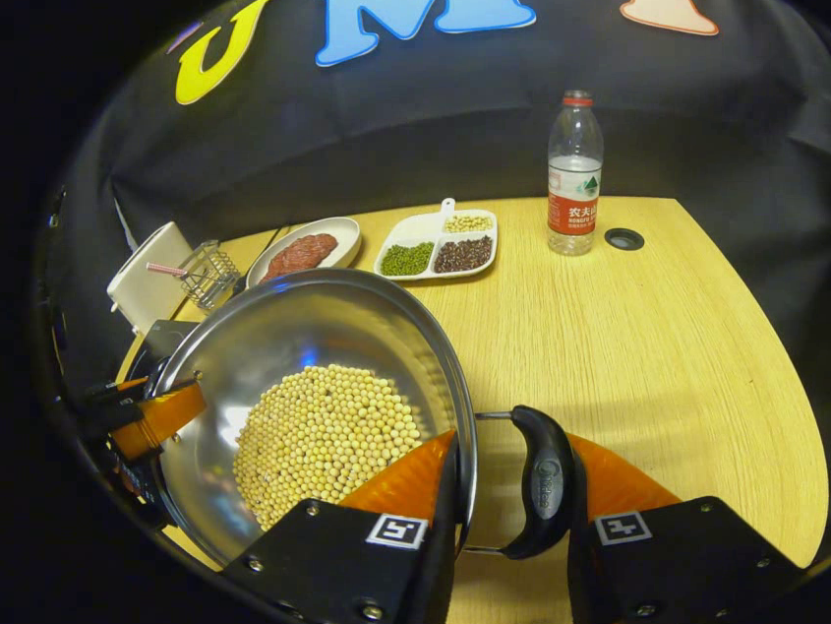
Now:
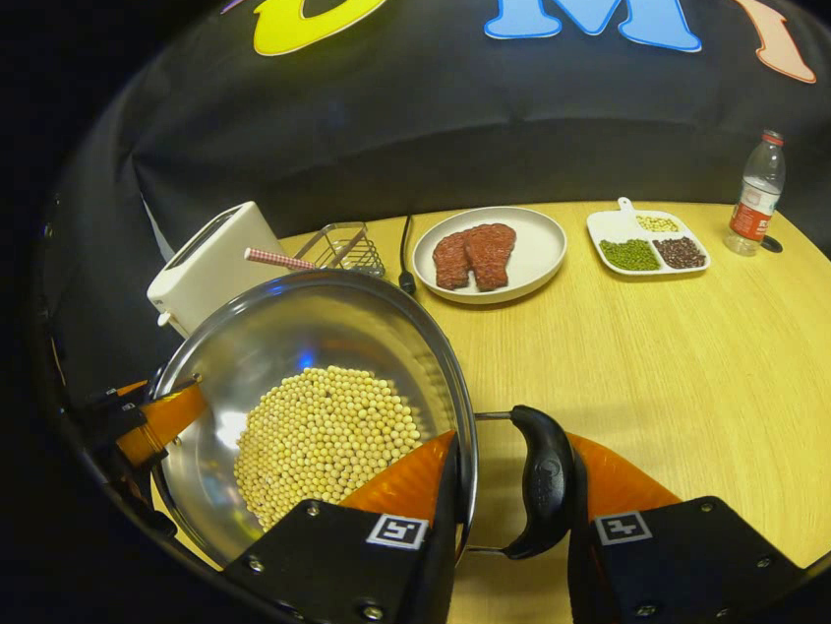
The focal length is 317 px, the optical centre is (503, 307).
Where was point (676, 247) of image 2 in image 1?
[467, 249]
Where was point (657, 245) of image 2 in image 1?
[445, 247]
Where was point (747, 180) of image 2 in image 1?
[552, 160]
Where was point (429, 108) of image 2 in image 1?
[283, 138]
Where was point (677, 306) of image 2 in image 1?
hidden
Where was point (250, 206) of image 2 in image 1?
[170, 225]
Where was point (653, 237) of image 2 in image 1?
[448, 239]
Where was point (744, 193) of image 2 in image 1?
[548, 176]
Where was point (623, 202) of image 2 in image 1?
[447, 203]
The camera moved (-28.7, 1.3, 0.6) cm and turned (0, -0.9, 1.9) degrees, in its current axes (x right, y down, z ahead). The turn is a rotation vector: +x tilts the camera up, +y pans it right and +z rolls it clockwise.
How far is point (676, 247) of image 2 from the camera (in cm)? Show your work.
Same point in image 1: (467, 249)
Lens distortion: too large to triangulate
Depth by eye ~ 38.8 cm
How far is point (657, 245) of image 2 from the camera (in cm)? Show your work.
Same point in image 1: (445, 247)
Lens distortion: too large to triangulate
Depth by eye ~ 39.5 cm
